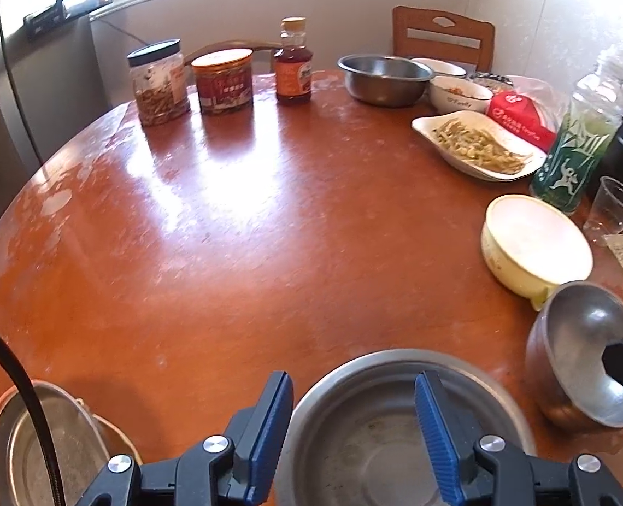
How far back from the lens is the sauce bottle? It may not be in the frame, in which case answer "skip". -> Estimated at 468 mm.
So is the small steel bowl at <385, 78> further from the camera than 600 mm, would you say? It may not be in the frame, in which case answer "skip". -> no
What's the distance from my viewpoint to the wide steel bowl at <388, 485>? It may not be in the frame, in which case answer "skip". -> It's roughly 164 mm from the lens.
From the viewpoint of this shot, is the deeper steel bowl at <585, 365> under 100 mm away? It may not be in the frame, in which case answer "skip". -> no
